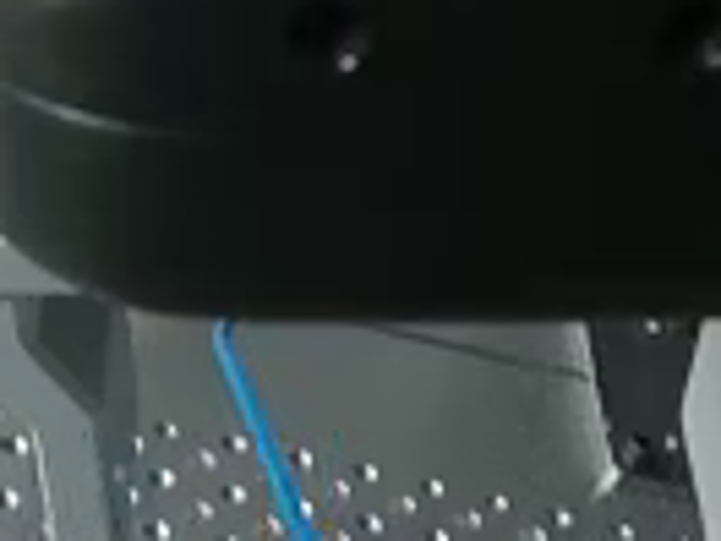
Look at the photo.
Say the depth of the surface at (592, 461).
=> approx. 508 mm
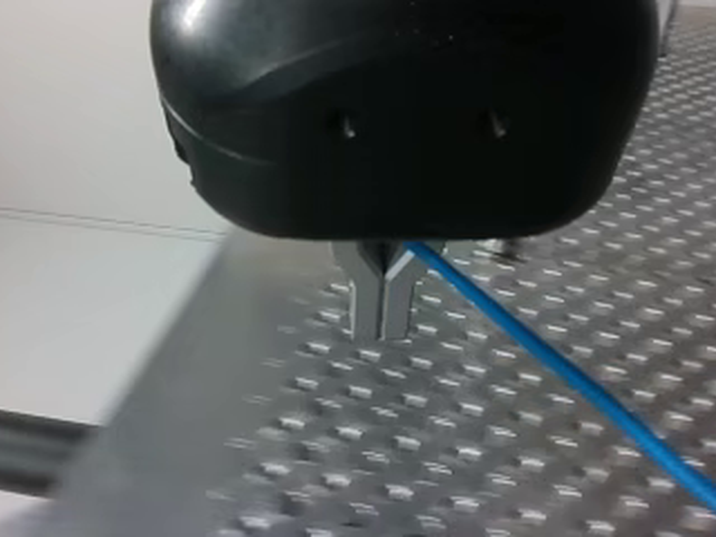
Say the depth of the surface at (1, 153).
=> approx. 1504 mm
